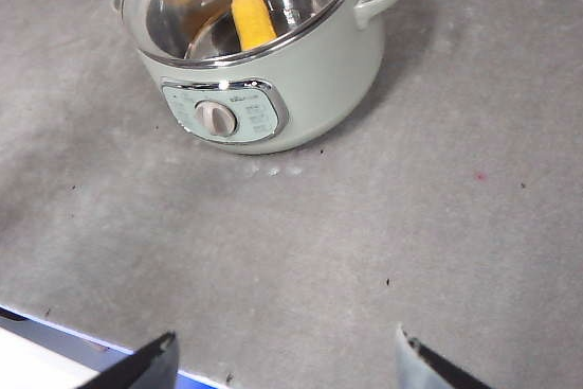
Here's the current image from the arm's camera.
Query: Tell me how far the end effector's fingertips are from the pot at x=296, y=72. Give it in cm.
Result: 33.9
